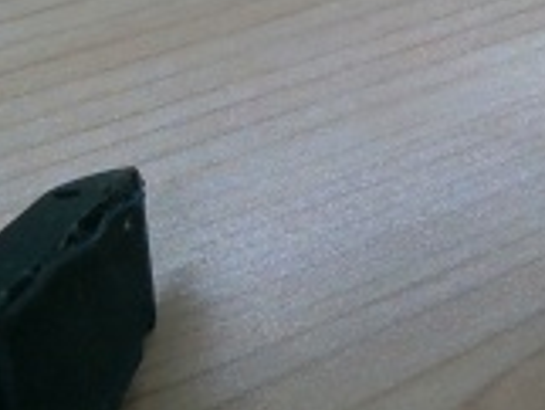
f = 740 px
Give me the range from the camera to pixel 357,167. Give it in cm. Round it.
11

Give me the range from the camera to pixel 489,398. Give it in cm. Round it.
10

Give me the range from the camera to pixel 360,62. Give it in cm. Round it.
12

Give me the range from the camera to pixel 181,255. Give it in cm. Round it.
11

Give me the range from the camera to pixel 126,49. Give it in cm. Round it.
13

